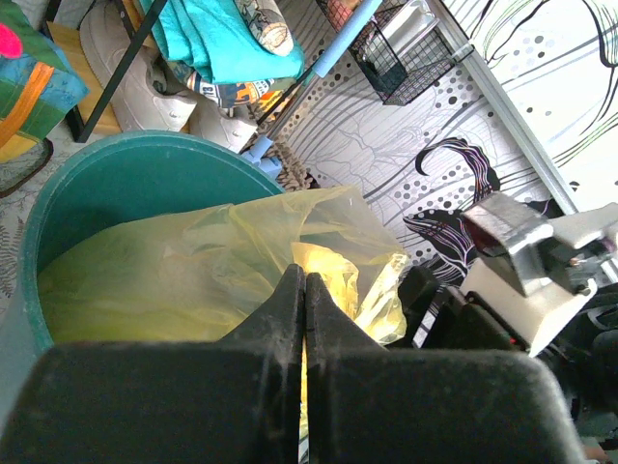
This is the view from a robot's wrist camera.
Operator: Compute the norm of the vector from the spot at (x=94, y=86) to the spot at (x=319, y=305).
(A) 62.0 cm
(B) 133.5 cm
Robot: (A) 62.0 cm
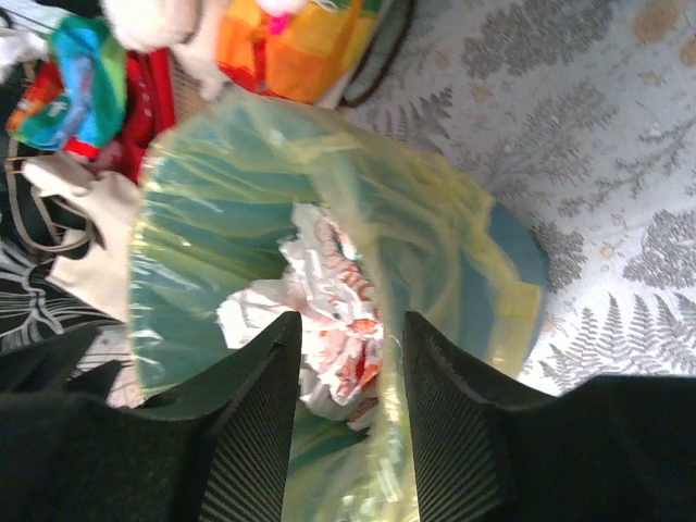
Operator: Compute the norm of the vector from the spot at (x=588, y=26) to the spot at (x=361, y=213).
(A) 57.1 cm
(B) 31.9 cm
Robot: (B) 31.9 cm
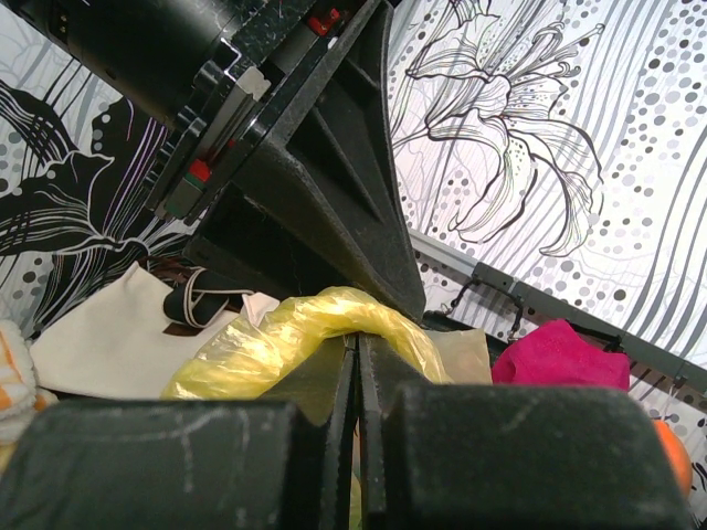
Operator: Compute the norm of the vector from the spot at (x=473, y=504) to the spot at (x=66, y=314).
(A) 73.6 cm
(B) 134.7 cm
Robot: (A) 73.6 cm
